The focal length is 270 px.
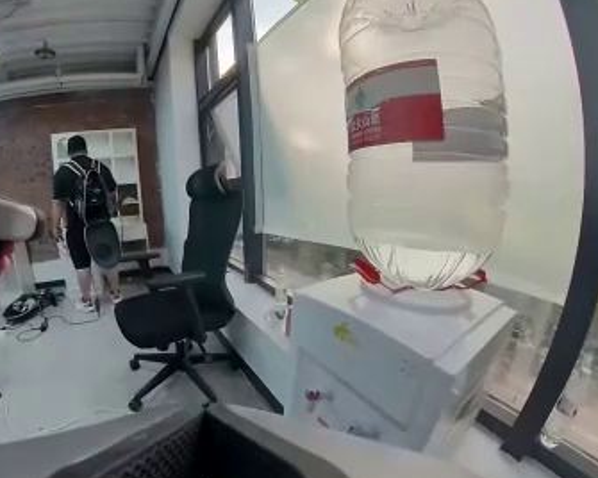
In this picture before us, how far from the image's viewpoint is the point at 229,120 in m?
2.204

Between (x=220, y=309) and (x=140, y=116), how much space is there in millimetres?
3071

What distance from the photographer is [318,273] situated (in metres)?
1.524

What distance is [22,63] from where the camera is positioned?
1761 millimetres

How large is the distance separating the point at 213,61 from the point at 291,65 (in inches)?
56.87

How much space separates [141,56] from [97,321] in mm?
3207

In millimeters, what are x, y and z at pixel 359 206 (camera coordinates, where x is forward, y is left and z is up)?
(432, -94, 51)

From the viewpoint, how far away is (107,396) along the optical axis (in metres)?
1.021

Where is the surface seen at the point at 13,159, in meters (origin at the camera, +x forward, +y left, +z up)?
(2.033, 3.314, 1.117)

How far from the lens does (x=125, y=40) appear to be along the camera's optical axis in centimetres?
235.5

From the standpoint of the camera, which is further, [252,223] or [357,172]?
[252,223]

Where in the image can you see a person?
(75, 218)

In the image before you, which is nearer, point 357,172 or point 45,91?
point 357,172

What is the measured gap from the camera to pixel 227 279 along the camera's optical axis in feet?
6.625

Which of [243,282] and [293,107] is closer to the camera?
[293,107]

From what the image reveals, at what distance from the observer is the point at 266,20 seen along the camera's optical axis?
1584 mm

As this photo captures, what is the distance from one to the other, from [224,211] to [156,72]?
2848 mm

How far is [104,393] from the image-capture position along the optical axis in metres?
1.035
